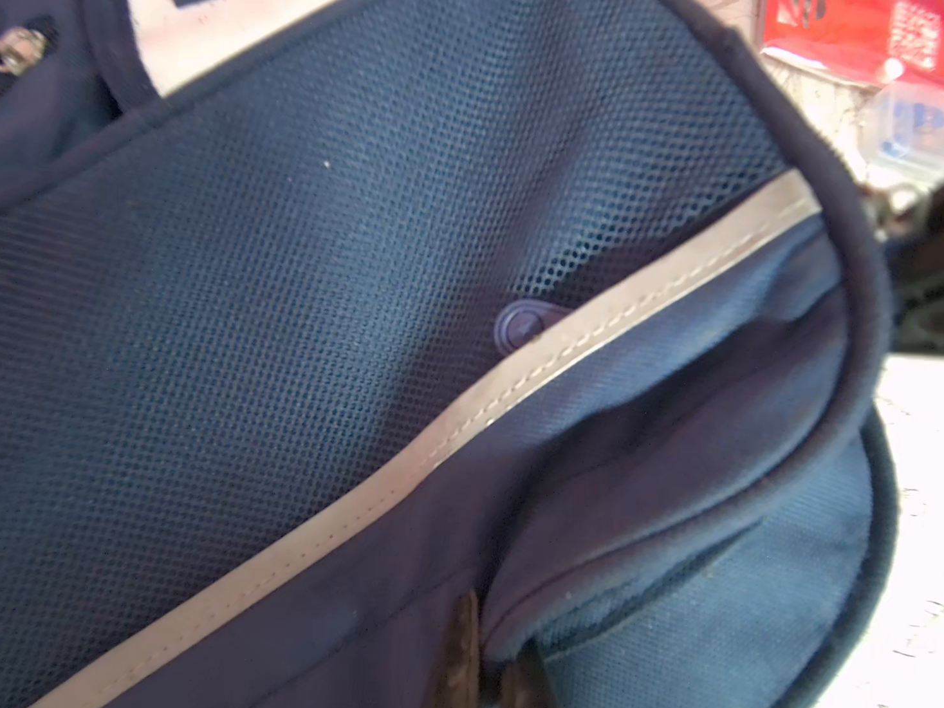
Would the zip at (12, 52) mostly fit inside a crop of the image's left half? yes
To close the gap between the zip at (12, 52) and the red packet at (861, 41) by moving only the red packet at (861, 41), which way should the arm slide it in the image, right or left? left
